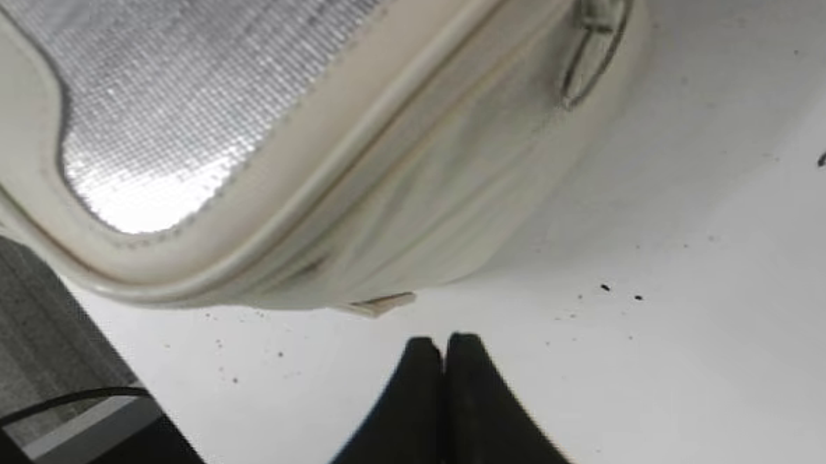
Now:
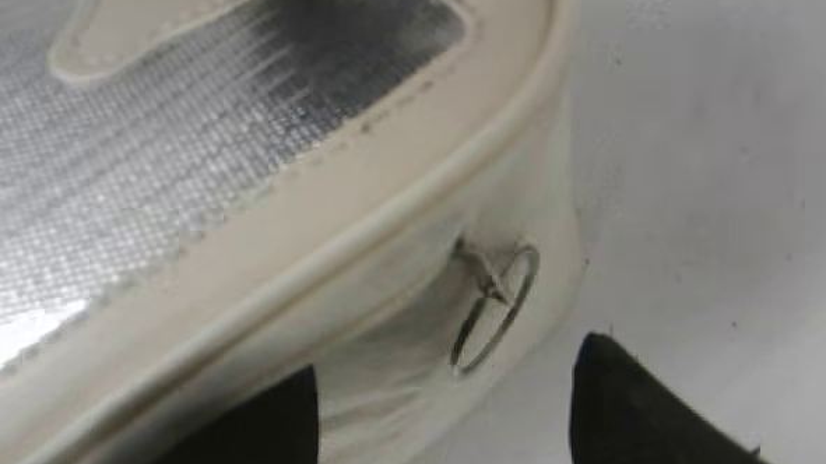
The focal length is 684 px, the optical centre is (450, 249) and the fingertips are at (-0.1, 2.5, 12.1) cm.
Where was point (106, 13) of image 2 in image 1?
out of view
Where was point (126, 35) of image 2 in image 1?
out of view
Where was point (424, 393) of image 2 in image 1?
[540, 142]
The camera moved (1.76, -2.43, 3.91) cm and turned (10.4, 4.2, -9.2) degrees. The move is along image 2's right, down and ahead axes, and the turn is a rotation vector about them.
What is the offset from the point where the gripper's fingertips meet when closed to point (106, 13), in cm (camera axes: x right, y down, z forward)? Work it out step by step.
Same point in image 1: out of view, so can't triangulate
Estimated depth ≈ 11.7 cm
Right of the camera = (x - centre x) × depth / focal length = (106 - 450) × 11.7 / 684 = -5.9 cm
Down from the camera = (y - centre y) × depth / focal length = (13 - 249) × 11.7 / 684 = -4.0 cm
Offset = (right, down, depth) - fingertips = (-5.9, -4.0, 11.7) - (-0.1, 2.5, 12.1) = (-5.8, -6.5, -0.4) cm
Between the fingers? no
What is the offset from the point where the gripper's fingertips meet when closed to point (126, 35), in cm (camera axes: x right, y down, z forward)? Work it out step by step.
Same point in image 1: out of view, so can't triangulate
Estimated depth ≈ 11.4 cm
Right of the camera = (x - centre x) × depth / focal length = (126 - 450) × 11.4 / 684 = -5.4 cm
Down from the camera = (y - centre y) × depth / focal length = (35 - 249) × 11.4 / 684 = -3.6 cm
Offset = (right, down, depth) - fingertips = (-5.4, -3.6, 11.4) - (-0.1, 2.5, 12.1) = (-5.3, -6.1, -0.7) cm
Between the fingers? no
